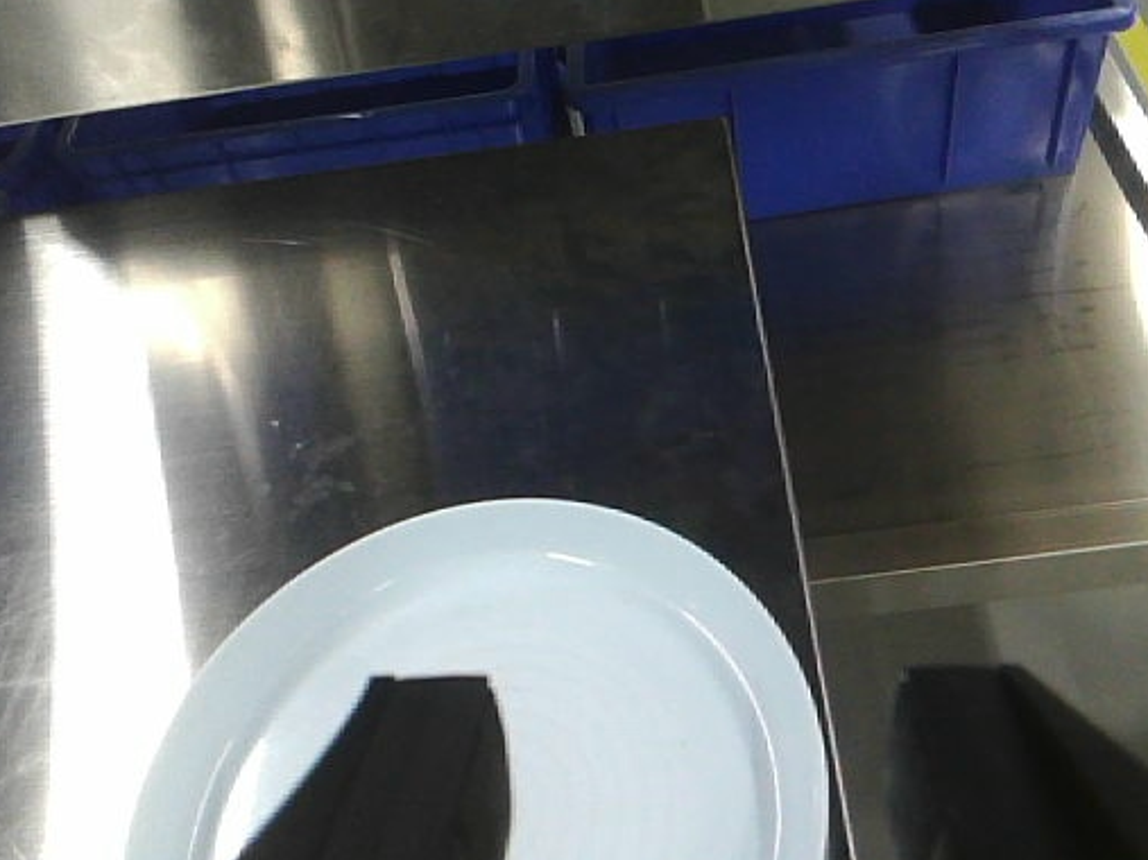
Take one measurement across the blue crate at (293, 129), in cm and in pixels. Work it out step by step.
Physical size ~ 40.6 cm
Opposite edges: (63, 161), (558, 93)
Size in the image = sqrt((558 - 63)**2 + (161 - 93)**2) = 500 px
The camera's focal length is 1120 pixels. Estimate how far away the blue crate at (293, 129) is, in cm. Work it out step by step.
Distance from the camera = focal length * physical size / size in the image = 1120 * 40.6 / 500 = 90.9 cm
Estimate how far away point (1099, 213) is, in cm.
106.5
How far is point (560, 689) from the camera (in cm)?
32.4
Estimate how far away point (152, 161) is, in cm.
93.3
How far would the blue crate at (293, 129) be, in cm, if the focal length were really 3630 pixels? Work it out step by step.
Distance from the camera = focal length * physical size / size in the image = 3630 * 40.6 / 500 = 294.8 cm
